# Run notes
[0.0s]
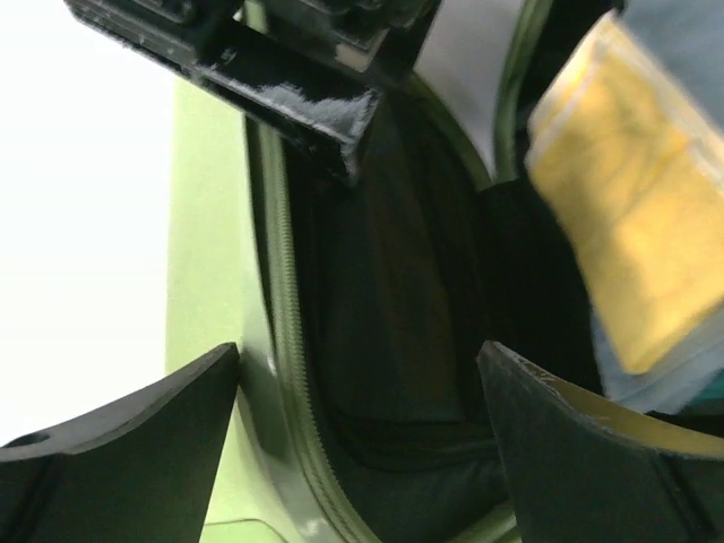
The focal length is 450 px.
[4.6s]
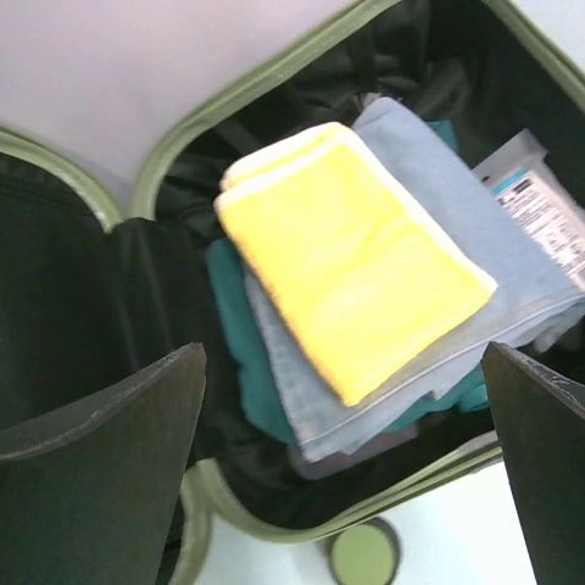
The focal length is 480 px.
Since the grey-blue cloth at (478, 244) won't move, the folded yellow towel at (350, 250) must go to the right in the image to meet it.
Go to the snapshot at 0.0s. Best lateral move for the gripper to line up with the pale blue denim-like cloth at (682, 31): right.
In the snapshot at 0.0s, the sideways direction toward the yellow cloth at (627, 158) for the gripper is right.
